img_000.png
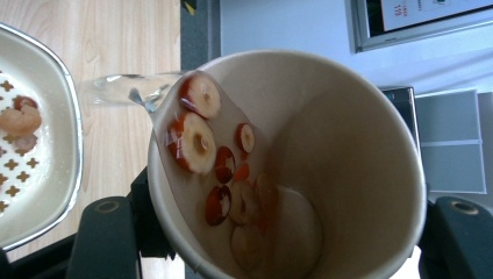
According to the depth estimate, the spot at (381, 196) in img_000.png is 0.081 m from the camera.
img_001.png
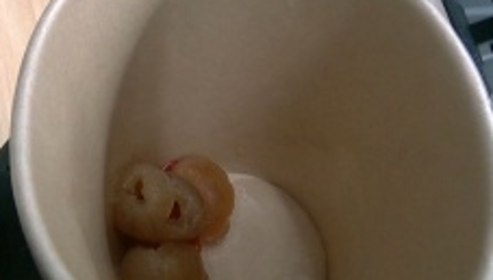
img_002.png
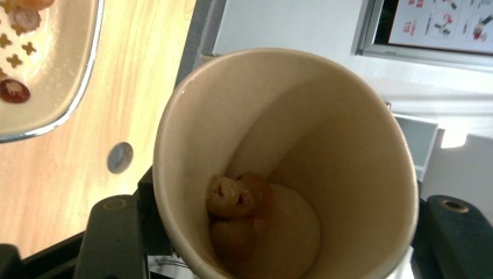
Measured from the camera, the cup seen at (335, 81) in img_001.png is 0.113 m away.
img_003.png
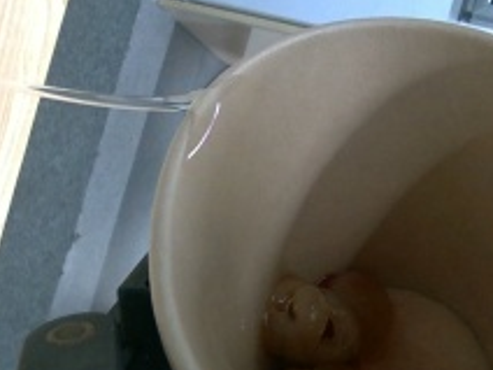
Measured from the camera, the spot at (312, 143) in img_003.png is 0.104 m away.
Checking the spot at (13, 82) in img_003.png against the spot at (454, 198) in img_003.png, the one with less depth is the spot at (454, 198) in img_003.png.
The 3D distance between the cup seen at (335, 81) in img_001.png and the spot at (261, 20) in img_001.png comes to 0.022 m.
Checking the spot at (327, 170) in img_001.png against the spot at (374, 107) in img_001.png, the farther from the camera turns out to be the spot at (327, 170) in img_001.png.
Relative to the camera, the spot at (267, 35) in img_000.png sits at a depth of 1.561 m.
